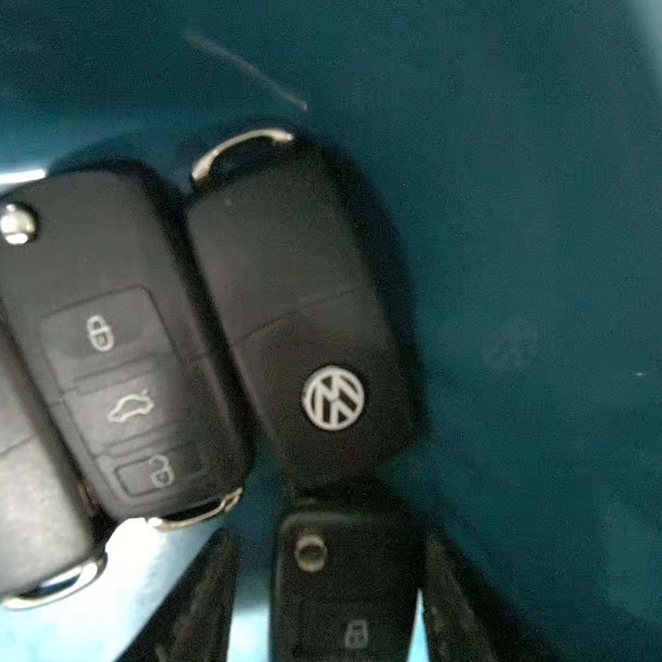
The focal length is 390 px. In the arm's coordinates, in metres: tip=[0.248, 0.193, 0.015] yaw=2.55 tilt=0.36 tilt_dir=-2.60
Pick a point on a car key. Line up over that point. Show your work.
Car key: at (348, 607)
Where the gripper would land: (335, 545)
Error right in the image ≈ 0.001 m
Error up in the image ≈ -0.005 m
Image right, in the arm's axes = (cos(yaw), sin(yaw)) = (cos(2.55), sin(2.55)) = (-0.830, 0.558)
Image up, in the arm's axes = (-sin(yaw), cos(yaw)) = (-0.558, -0.830)
Move = error right × image right + error up × image up = 0.001 × (-0.830, 0.558) + (-0.005) × (-0.558, -0.830) = (0.002, 0.005) m
New position = tip + move = (0.248, 0.193) + (0.002, 0.005) = (0.250, 0.198) m
Length of the move = √(0.002² + 0.005²) = 0.005 m
Already lined up (within 0.02 m)? 0.005 < 0.02, so yes
